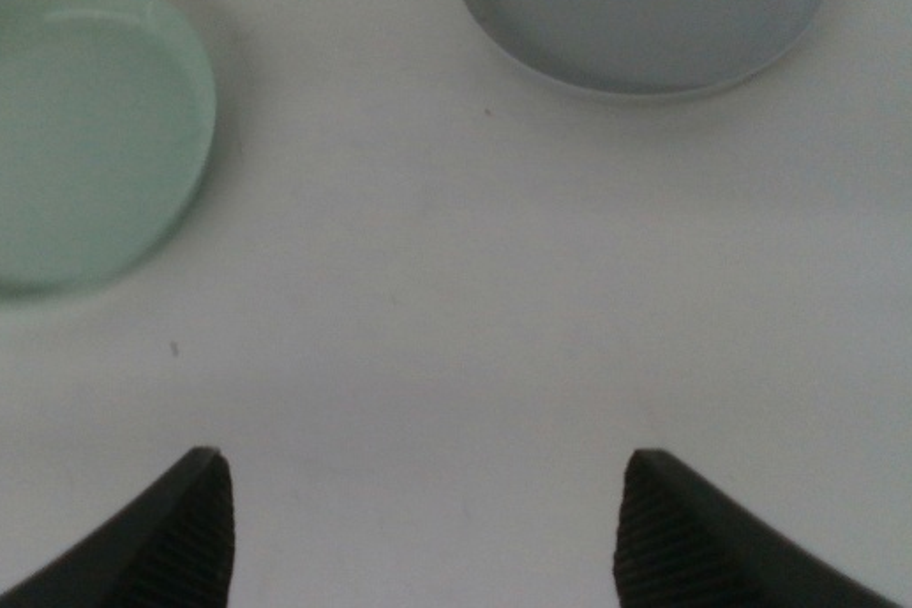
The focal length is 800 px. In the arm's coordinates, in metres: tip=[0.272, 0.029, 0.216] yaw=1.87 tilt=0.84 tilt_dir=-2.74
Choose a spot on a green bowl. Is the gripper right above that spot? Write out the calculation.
Green bowl: pixel (36, 136)
Where the gripper would land: below the image
Gap right in the image ≈ -0.212 m
Gap up in the image ≈ 0.242 m
Image right, in the arm's axes = (cos(yaw), sin(yaw)) = (cos(1.87), sin(1.87)) = (-0.295, 0.956)
Image up, in the arm's axes = (-sin(yaw), cos(yaw)) = (-0.956, -0.295)
Move = gap right * image right + gap up * image up = -0.212 * (-0.295, 0.956) + 0.242 * (-0.956, -0.295) = (-0.169, -0.274) m
New position = tip + move = (0.272, 0.029) + (-0.169, -0.274) = (0.103, -0.245) m
Distance to move = sqrt((-0.169)^2 + (-0.274)^2) = 0.322 m
Lined up (within 0.02 m)? 0.322 >= 0.02, so no
